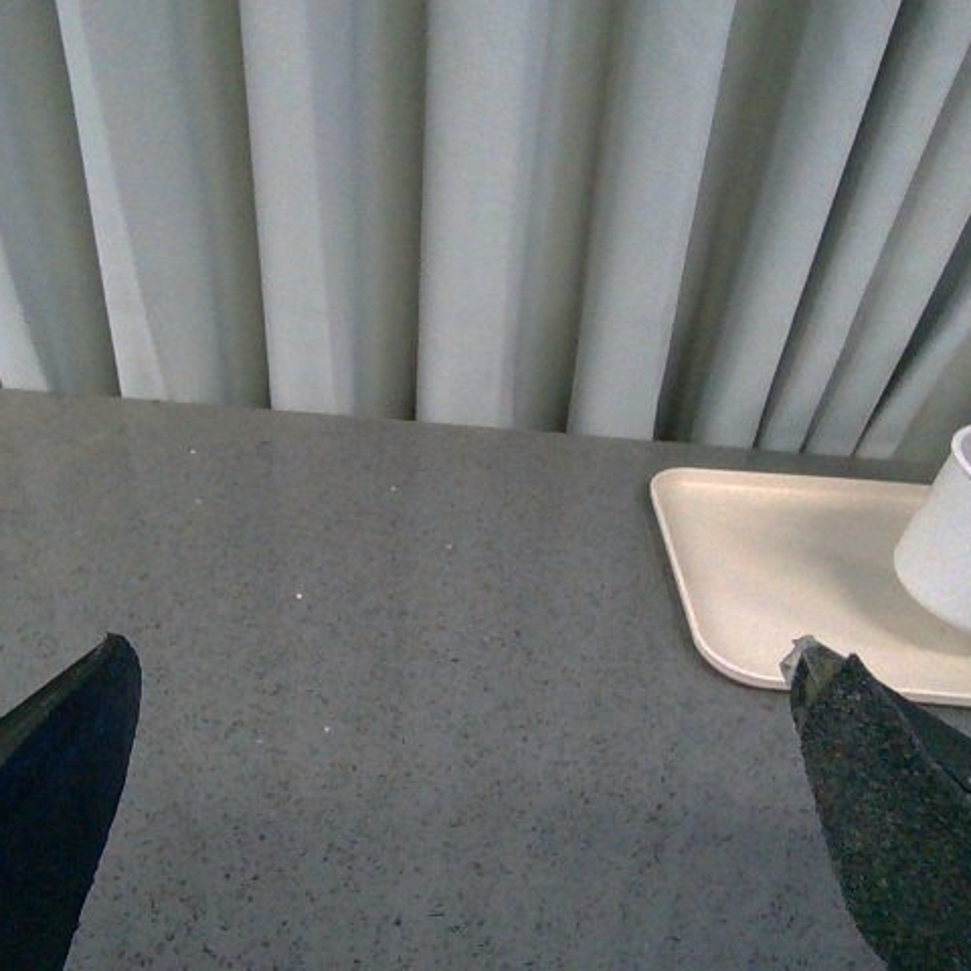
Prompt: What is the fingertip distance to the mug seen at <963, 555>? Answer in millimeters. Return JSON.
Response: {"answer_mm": 409}

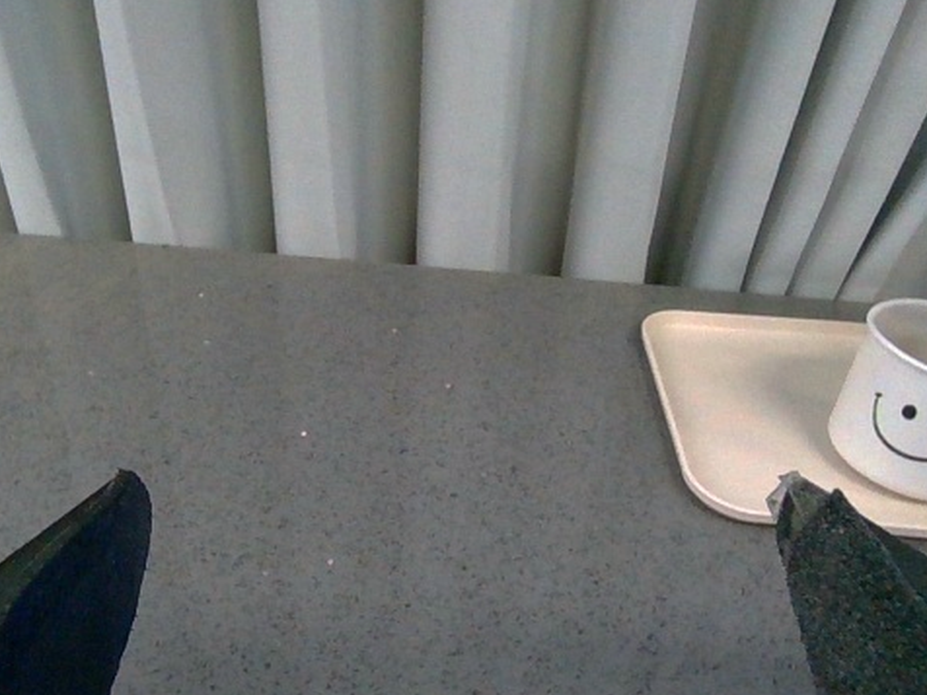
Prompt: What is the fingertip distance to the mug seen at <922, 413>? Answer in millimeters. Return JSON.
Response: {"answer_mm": 419}

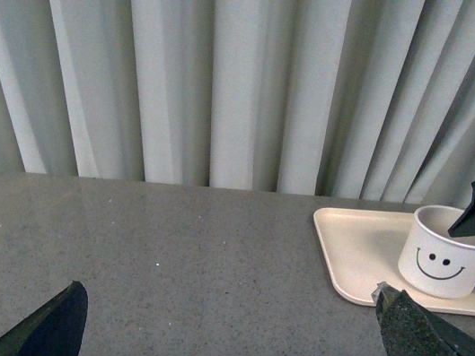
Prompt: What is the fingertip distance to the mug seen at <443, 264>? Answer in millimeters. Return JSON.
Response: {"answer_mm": 423}

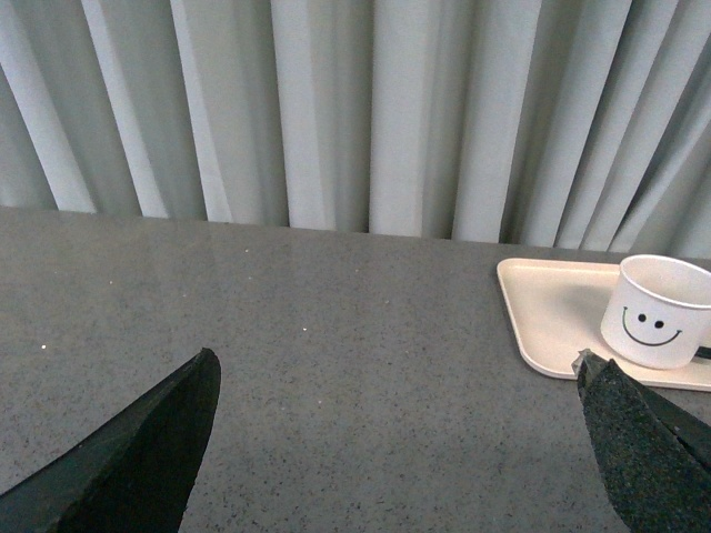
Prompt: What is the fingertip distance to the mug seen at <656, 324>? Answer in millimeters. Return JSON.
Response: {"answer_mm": 421}

